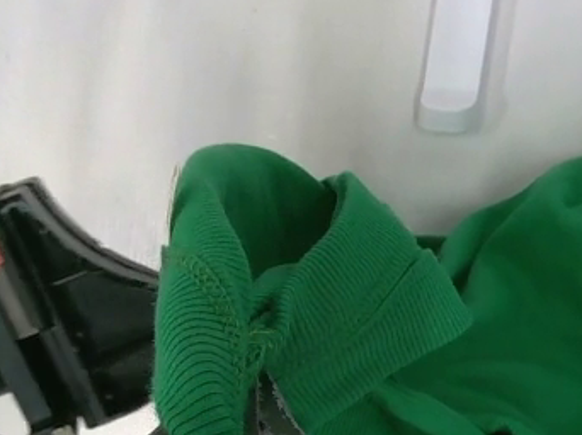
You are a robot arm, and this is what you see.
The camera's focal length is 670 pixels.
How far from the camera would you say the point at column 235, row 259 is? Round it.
About 13 cm.
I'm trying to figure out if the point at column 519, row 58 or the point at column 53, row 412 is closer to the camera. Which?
The point at column 53, row 412.
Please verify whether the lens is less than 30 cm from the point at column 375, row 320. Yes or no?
Yes.
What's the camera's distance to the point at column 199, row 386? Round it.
About 10 cm.
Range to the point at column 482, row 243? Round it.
About 34 cm.
